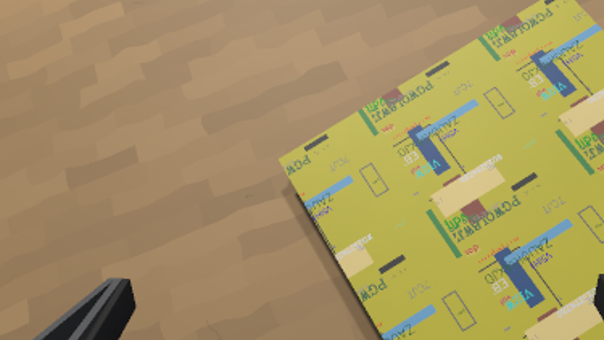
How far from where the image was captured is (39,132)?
0.317 metres

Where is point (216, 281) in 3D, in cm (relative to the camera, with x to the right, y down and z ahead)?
(-3.9, 5.2, 26.6)

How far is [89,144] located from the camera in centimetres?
30.7

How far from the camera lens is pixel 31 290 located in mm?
286

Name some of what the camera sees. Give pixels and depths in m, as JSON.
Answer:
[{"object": "book", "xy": [525, 232], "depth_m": 0.227}]

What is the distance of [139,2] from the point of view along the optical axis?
33.2 cm

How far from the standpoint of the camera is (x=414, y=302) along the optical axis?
228mm

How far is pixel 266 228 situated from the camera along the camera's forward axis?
269 mm

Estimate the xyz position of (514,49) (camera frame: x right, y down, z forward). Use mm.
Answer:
(99, -56, 255)

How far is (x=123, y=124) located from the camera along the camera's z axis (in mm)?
306

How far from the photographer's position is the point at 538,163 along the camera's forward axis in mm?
235

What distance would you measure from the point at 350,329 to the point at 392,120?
0.313ft
